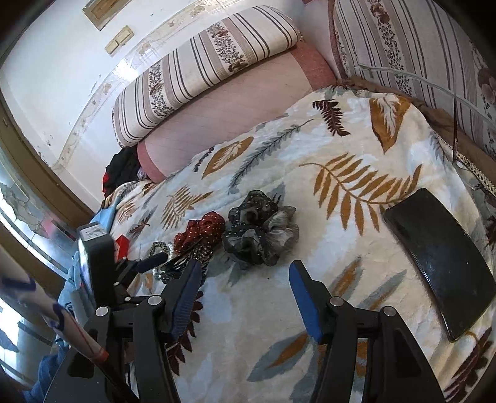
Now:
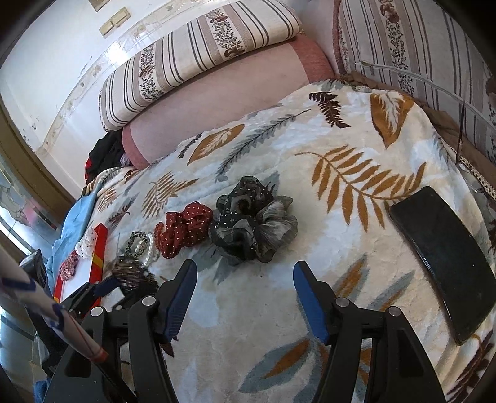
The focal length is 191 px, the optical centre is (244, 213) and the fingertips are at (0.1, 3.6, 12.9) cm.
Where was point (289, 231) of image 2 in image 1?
[291, 237]
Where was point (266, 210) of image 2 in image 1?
[271, 219]
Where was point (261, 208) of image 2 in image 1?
[267, 218]
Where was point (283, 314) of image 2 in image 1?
[287, 311]
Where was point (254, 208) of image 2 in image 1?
[260, 218]
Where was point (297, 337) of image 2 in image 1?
[298, 330]
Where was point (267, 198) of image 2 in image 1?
[272, 209]
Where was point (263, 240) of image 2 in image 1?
[268, 246]
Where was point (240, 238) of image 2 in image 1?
[249, 245]
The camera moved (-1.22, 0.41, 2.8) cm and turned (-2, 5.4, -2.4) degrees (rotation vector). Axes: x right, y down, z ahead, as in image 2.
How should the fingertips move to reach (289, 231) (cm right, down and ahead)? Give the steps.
In image 1: (291, 237)
Lens distortion: small
Corrected for the turn = (291, 237) rotated by (2, -5.4, 2.4) degrees = (271, 231)
Parallax in x = 271 - 289 = -18 px
Pixels from centre = 271 - 244 = 27 px
Depth = (focal length × move right - pixels from centre × move ahead) / parallax = (191 × (-1.22) - 27 × 2.8) / (-18) = (-233.02 - 75.6) / (-18) = -308.62 / (-18) = 17.1 cm
Right of the camera = (x - centre x) × depth / focal length = (289 - 244) × 17.1 / 191 = 4.0 cm
Down from the camera = (y - centre y) × depth / focal length = (231 - 213) × 17.1 / 191 = 1.6 cm
From the fingertips = (right, down, depth) - fingertips = (4.0, 1.6, 17.1) - (0.1, 3.6, 12.9) = (3.9, -2.0, 4.2) cm
Between the fingers? no
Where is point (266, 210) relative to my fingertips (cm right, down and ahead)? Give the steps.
In image 1: (271, 219)
Lens distortion: small
Corrected for the turn = (271, 219) rotated by (2, -5.4, 2.4) degrees = (253, 213)
Parallax in x = 253 - 266 = -13 px
Pixels from centre = 253 - 244 = 9 px
Depth = (focal length × move right - pixels from centre × move ahead) / parallax = (191 × (-1.22) - 9 × 2.8) / (-13) = (-233.02 - 25.2) / (-13) = -258.22 / (-13) = 19.9 cm
Right of the camera = (x - centre x) × depth / focal length = (266 - 244) × 19.9 / 191 = 2.3 cm
Down from the camera = (y - centre y) × depth / focal length = (210 - 213) × 19.9 / 191 = -0.3 cm
From the fingertips = (right, down, depth) - fingertips = (2.3, -0.3, 19.9) - (0.1, 3.6, 12.9) = (2.2, -3.9, 7.0) cm
Between the fingers? no
